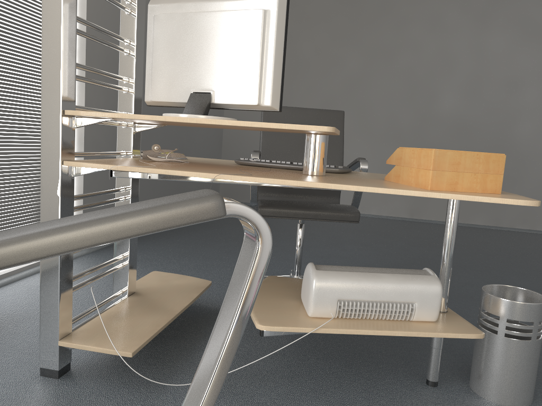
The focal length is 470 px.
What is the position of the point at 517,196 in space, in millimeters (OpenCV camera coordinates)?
(689, -17, 1310)

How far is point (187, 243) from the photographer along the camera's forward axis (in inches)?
144

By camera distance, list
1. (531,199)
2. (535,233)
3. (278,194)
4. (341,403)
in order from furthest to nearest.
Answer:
(535,233)
(278,194)
(341,403)
(531,199)

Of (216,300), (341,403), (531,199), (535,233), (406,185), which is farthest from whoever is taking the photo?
(535,233)

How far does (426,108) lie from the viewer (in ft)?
18.2

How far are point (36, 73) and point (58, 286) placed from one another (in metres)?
1.65

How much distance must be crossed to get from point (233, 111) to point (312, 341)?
441cm

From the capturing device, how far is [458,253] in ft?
13.2

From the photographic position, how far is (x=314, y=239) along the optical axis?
4.20m

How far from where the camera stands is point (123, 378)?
1604 mm

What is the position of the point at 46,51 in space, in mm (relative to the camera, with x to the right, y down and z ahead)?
(-689, -467, 1440)

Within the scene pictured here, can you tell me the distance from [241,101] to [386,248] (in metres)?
2.85

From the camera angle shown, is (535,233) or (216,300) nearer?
(216,300)

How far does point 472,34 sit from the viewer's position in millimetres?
5374

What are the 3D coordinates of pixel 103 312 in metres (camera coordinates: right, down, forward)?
(-0.67, 0.44, 1.87)

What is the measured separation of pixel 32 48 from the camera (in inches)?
103

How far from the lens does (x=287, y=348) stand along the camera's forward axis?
1.93 m

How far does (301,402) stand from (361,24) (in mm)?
5017

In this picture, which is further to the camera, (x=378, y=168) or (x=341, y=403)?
(x=378, y=168)

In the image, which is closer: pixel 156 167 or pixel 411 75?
pixel 156 167

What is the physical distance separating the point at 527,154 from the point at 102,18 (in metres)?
4.72

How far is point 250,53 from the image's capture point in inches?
57.9

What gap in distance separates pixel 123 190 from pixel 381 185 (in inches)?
42.8
